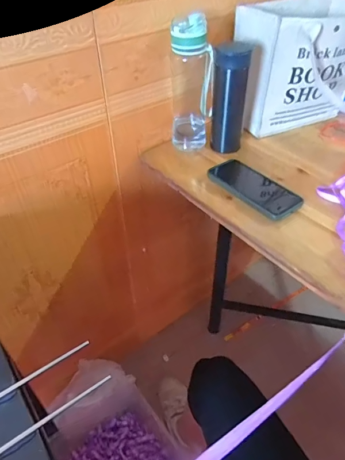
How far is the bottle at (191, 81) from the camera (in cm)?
66.5
